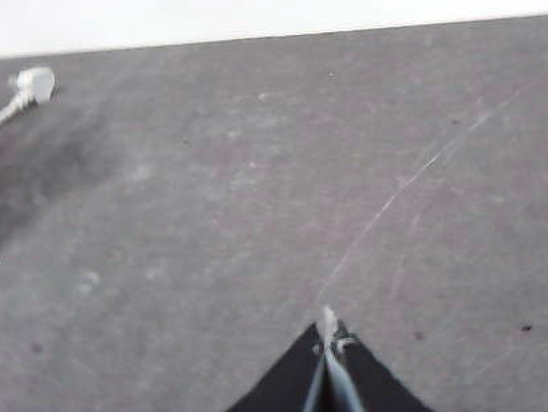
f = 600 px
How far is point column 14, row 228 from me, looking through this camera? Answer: Approximately 43.7 centimeters.
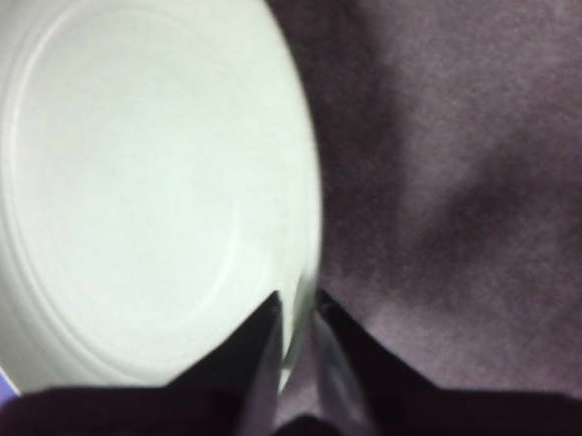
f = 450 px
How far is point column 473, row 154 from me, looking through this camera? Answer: Approximately 11.9 centimeters.
